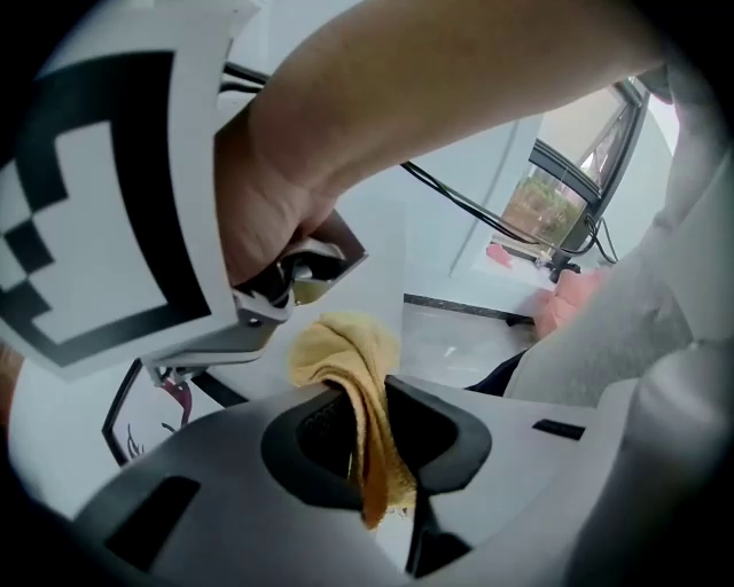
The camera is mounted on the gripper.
- depth at the spot at pixel (283, 364): 13 cm
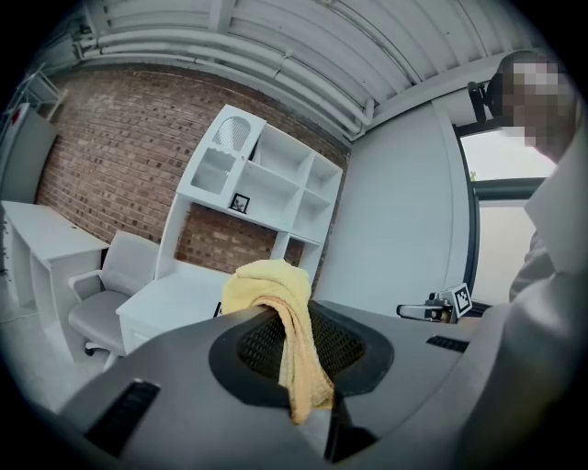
- depth at the cloth at (275, 303): 9 cm
